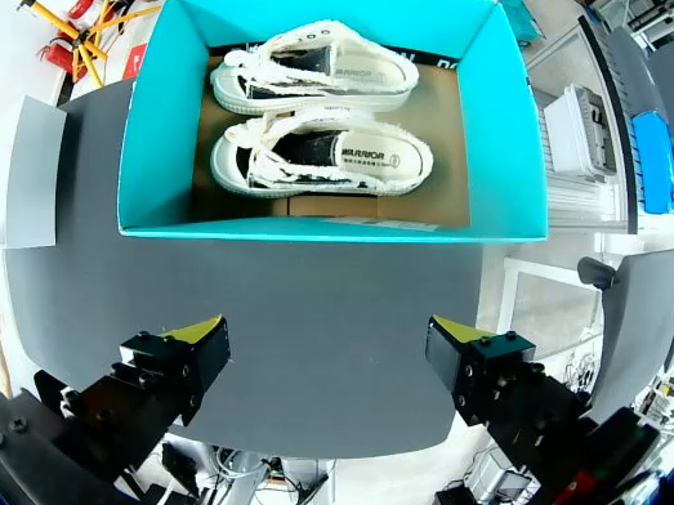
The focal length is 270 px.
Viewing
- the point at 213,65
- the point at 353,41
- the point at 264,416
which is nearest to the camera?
the point at 353,41

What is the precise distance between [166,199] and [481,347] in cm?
32.0

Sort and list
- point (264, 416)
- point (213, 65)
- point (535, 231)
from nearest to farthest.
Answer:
point (535, 231) → point (213, 65) → point (264, 416)

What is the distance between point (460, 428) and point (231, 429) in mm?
1427

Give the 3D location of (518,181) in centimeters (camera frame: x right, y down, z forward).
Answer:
(19.0, -7.0, 23.1)

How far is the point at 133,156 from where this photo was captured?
193mm

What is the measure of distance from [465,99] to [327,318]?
36.3 centimetres

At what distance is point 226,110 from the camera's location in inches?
12.50

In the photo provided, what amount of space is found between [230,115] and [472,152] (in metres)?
0.337

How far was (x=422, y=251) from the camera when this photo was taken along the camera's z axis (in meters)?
0.354

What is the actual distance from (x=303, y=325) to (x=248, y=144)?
0.783 feet

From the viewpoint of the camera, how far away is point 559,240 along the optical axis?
108.0 cm

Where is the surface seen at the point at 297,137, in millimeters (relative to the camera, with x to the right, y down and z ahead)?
(-45, -128, 282)

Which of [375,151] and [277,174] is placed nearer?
[277,174]

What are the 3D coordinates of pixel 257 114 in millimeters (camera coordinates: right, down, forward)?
(-104, -179, 310)

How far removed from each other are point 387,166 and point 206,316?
317 millimetres

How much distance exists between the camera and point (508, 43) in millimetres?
185

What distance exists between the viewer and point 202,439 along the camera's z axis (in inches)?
14.90

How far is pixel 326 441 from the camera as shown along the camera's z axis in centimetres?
38.4

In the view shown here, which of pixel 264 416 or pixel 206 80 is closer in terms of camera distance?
pixel 206 80

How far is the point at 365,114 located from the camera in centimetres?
32.4

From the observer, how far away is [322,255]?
0.350 meters

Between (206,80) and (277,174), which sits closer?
(277,174)
